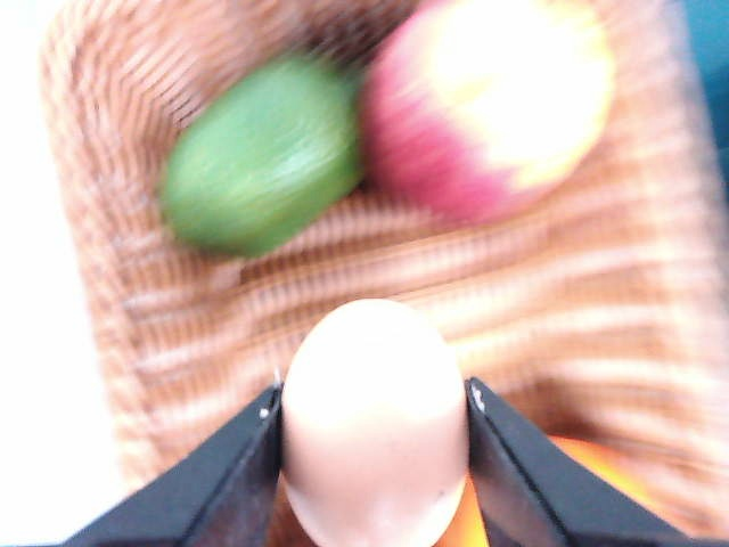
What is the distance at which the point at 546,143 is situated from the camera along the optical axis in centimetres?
14.6

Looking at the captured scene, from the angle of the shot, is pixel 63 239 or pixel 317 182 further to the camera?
pixel 63 239

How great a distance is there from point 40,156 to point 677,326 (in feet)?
0.843

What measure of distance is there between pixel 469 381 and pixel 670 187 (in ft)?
0.307

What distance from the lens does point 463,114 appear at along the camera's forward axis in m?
0.142

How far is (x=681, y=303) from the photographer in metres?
0.166

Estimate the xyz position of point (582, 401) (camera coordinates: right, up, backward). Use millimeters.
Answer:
(81, -52, -208)

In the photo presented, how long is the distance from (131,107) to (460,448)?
0.157m

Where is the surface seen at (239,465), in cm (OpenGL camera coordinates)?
(-2.3, -3.2, -8.7)

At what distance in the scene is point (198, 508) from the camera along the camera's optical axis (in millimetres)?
75

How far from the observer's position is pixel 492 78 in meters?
0.141

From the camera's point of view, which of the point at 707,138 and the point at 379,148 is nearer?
the point at 379,148

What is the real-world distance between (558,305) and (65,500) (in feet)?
0.723

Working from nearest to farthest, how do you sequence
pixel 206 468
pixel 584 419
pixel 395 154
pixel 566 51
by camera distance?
pixel 206 468
pixel 566 51
pixel 395 154
pixel 584 419

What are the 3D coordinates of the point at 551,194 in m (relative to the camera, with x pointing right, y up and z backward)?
(0.068, 0.031, -0.206)

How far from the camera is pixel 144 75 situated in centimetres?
18.3

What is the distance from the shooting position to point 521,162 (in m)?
0.148

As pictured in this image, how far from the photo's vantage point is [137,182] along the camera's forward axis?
0.579 ft

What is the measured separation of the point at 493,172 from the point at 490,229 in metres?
0.063

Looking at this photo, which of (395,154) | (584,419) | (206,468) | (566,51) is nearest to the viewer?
(206,468)

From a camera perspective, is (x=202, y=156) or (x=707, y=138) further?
(x=707, y=138)

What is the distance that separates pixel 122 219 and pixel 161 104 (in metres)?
0.050

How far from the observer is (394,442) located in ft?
0.336
